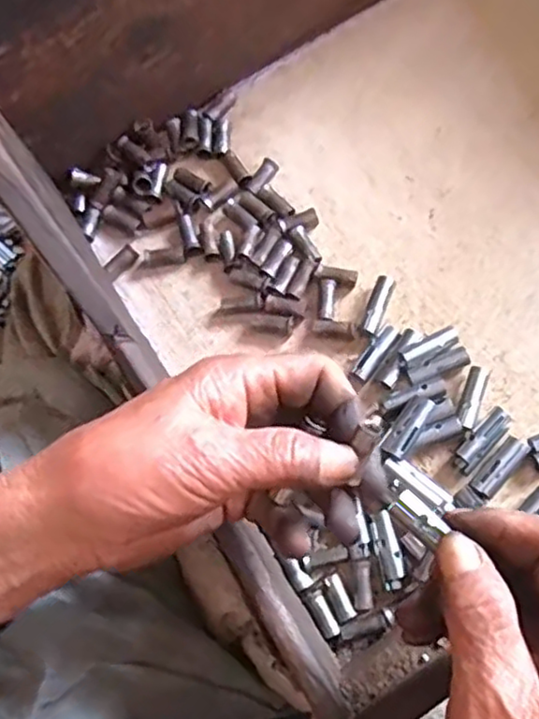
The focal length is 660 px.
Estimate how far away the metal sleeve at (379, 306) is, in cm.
39.3
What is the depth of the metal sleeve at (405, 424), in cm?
36.2
